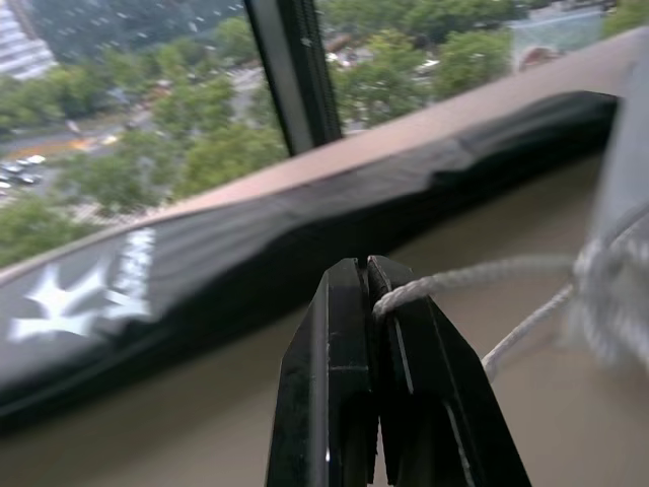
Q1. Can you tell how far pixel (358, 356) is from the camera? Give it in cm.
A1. 6.2 cm

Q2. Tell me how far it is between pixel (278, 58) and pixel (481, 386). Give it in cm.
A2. 84.9 cm

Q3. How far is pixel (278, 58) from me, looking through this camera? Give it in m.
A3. 0.802 m

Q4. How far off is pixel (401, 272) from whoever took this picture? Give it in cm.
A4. 7.9 cm

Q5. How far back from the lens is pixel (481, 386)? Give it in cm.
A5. 6.1 cm

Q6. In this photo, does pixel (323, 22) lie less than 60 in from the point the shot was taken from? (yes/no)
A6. Yes

